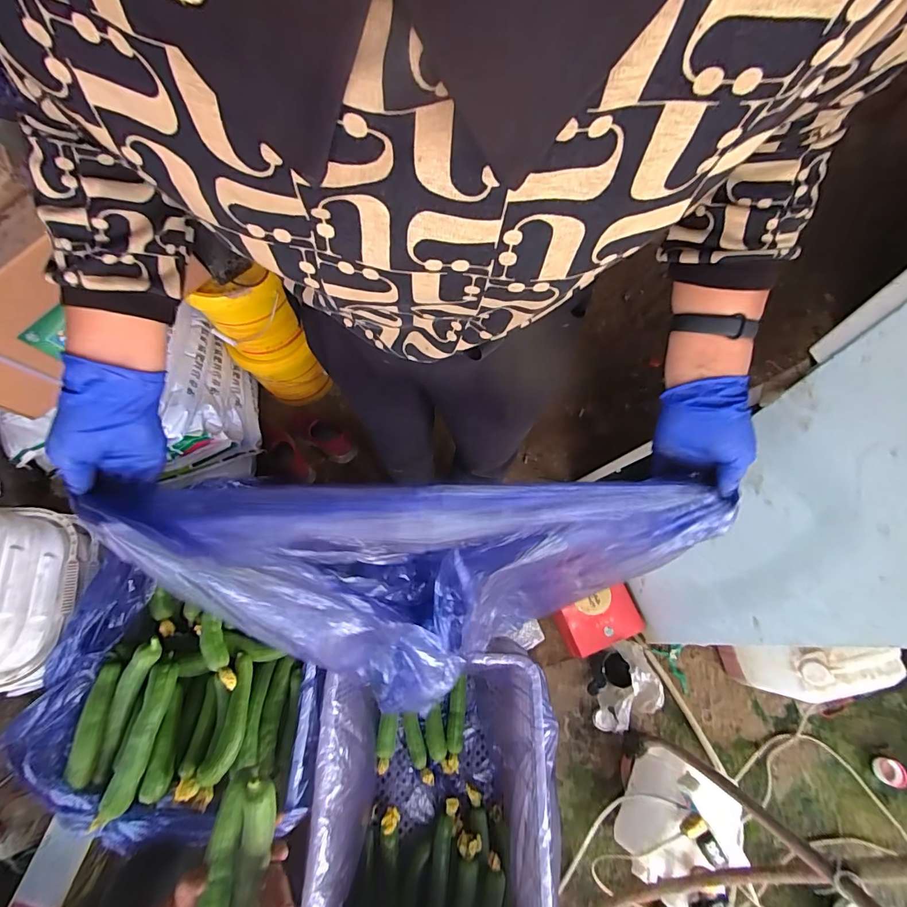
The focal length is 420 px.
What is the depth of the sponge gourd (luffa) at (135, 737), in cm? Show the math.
Edges: (169, 662), (107, 824)
Actual size ≈ 30.0 cm
Size in the image = sqrt((169 - 107)^2 + (824 - 662)^2) = 173 px
Distance = focal length * actual size / size in the image = 420 * 30.0 / 173 = 72.8 cm
